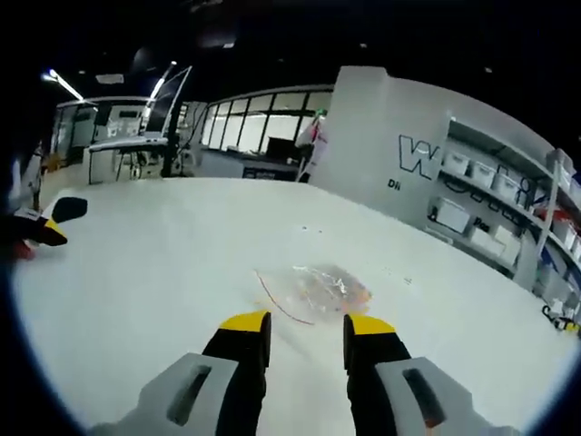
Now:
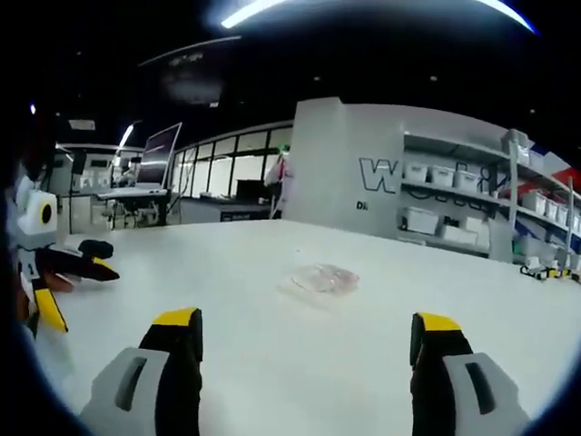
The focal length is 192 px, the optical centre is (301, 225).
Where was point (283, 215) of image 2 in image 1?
[310, 179]
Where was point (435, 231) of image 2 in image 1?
[464, 230]
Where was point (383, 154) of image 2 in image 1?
[425, 136]
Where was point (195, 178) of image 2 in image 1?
[226, 132]
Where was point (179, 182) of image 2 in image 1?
[209, 134]
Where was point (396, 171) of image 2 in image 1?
[435, 157]
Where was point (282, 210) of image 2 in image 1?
[310, 174]
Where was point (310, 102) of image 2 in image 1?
[354, 68]
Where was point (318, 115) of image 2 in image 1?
[361, 83]
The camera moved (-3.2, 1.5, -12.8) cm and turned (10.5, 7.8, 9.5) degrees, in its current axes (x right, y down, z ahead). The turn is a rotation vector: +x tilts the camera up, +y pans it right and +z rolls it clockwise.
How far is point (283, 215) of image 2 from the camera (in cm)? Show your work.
In image 1: (310, 179)
Lens distortion: small
Without the rotation = (310, 179) rotated by (-10.5, -7.8, -9.5) degrees = (279, 216)
Shift in x = 279 − 283 = -4 px, too small to triangulate
Estimated depth ≈ 306.1 cm
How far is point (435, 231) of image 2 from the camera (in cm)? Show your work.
In image 1: (464, 230)
Lens distortion: too large to triangulate
Estimated depth ≈ 194.5 cm
